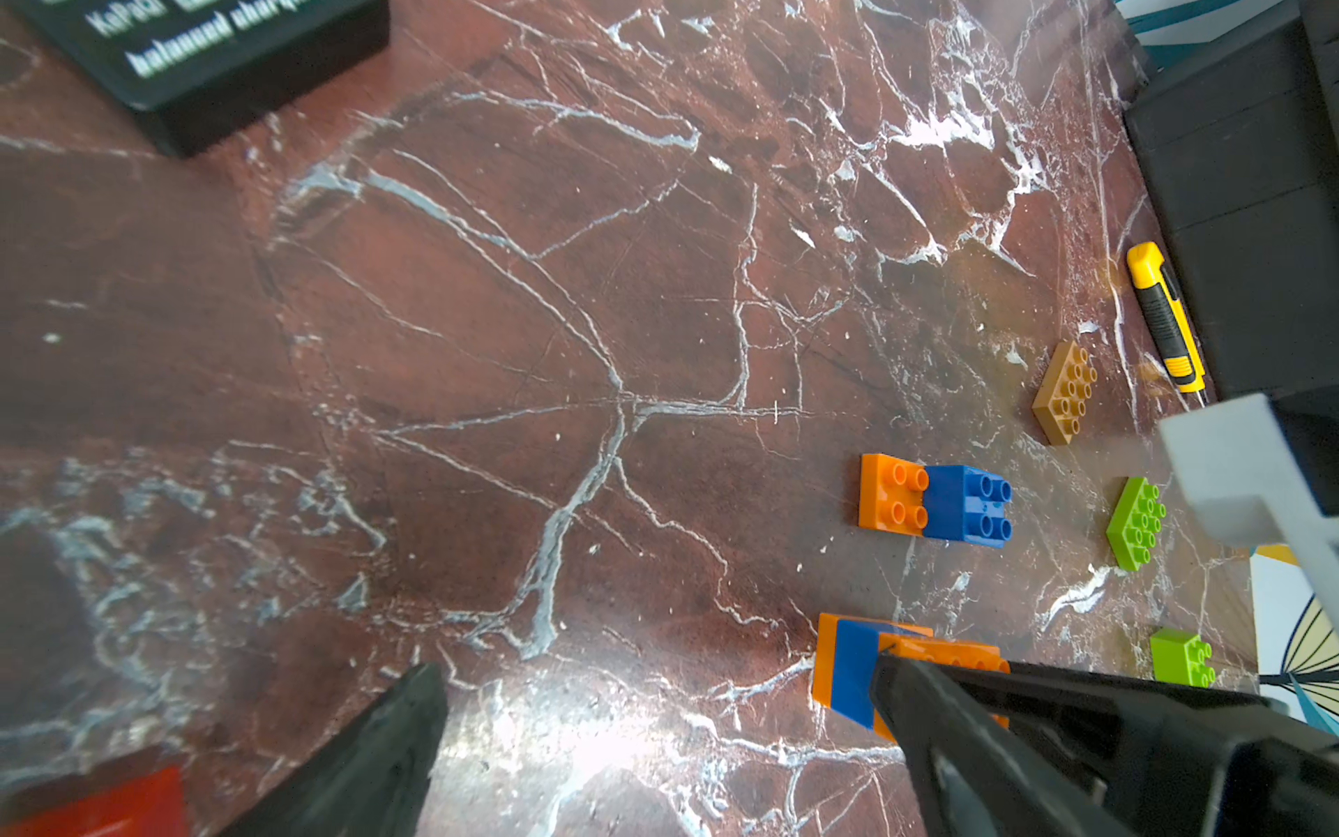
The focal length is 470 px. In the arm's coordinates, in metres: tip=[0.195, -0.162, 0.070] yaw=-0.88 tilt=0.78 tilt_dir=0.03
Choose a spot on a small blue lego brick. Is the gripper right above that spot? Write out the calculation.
Small blue lego brick: pixel (969, 495)
Going straight down, the gripper lands at: (567, 611)
Gap right in the picture ≈ 0.172 m
Gap up in the picture ≈ 0.031 m
Picture right, in the arm's axes = (cos(yaw), sin(yaw)) = (cos(-0.88), sin(-0.88)) = (0.637, -0.771)
Picture up, in the arm's axes = (-sin(yaw), cos(yaw)) = (0.771, 0.637)
Move = gap right · picture right + gap up · picture up = 0.172 · (0.637, -0.771) + 0.031 · (0.771, 0.637) = (0.133, -0.113) m
Target = tip + move = (0.195, -0.162) + (0.133, -0.113) = (0.328, -0.275) m
Distance to move = √(0.133² + (-0.113)²) = 0.175 m
Lined up (within 0.02 m)? 0.175 ≥ 0.02, so no
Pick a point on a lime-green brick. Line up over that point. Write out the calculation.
Lime-green brick: pixel (1137, 521)
Going straight down, the gripper lands at: (567, 611)
Gap right in the picture ≈ 0.408 m
Gap up in the picture ≈ 0.007 m
Picture right, in the arm's axes = (cos(yaw), sin(yaw)) = (cos(-0.88), sin(-0.88)) = (0.637, -0.771)
Picture up, in the arm's axes = (-sin(yaw), cos(yaw)) = (0.771, 0.637)
Move = gap right · picture right + gap up · picture up = 0.408 · (0.637, -0.771) + 0.007 · (0.771, 0.637) = (0.265, -0.310) m
Target = tip + move = (0.195, -0.162) + (0.265, -0.310) = (0.460, -0.472) m
Distance to move = √(0.265² + (-0.310)²) = 0.408 m
Lined up before the move (within 0.02 m)? 0.408 ≥ 0.02, so no
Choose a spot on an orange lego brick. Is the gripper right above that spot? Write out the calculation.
Orange lego brick: pixel (895, 480)
Going straight down, the gripper lands at: (567, 611)
Gap right in the picture ≈ 0.141 m
Gap up in the picture ≈ 0.036 m
Picture right, in the arm's axes = (cos(yaw), sin(yaw)) = (cos(-0.88), sin(-0.88)) = (0.637, -0.771)
Picture up, in the arm's axes = (-sin(yaw), cos(yaw)) = (0.771, 0.637)
Move = gap right · picture right + gap up · picture up = 0.141 · (0.637, -0.771) + 0.036 · (0.771, 0.637) = (0.118, -0.086) m
Target = tip + move = (0.195, -0.162) + (0.118, -0.086) = (0.313, -0.248) m
Distance to move = √(0.118² + (-0.086)²) = 0.146 m
Lined up (within 0.02 m)? 0.146 ≥ 0.02, so no
